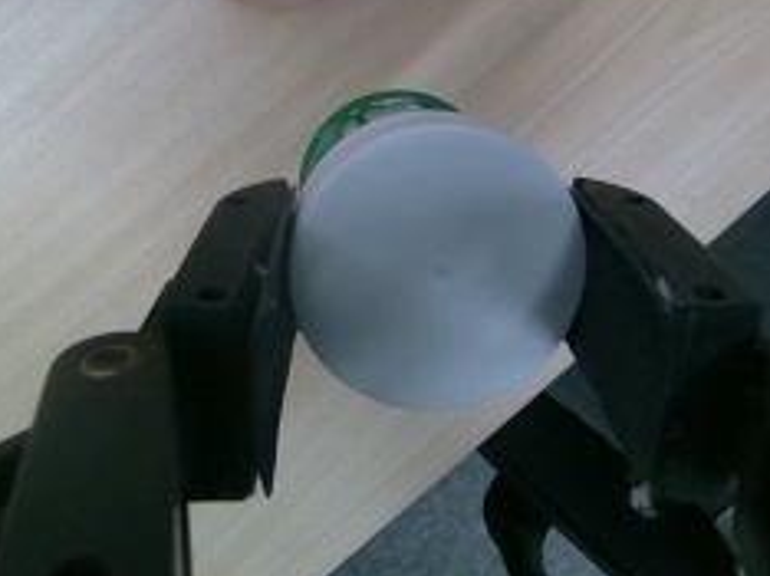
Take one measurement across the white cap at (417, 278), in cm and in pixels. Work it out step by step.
Physical span ≈ 3.9 cm
Opposite edges: (363, 389), (492, 130)
Span in the image = √((492 - 363)² + (389 - 130)²) = 289 px
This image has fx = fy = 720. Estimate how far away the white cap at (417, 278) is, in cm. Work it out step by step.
Distance from the camera = focal length · physical span / span in the image = 720 · 3.9 / 289 = 9.7 cm
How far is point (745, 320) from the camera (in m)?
0.072
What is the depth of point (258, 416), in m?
0.079
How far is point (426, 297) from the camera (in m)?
0.094
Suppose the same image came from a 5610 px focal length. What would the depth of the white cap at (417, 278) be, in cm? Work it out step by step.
Distance from the camera = focal length · physical span / span in the image = 5610 · 3.9 / 289 = 75.7 cm
